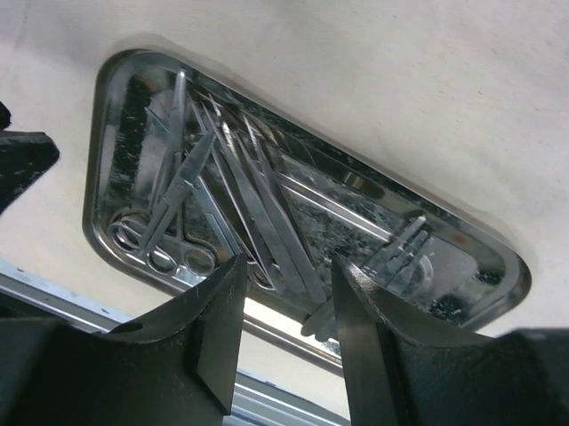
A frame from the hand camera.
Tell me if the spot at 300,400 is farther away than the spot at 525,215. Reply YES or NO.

YES

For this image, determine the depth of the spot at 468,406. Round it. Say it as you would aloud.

four centimetres

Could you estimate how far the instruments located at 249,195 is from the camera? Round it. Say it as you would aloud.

twenty centimetres

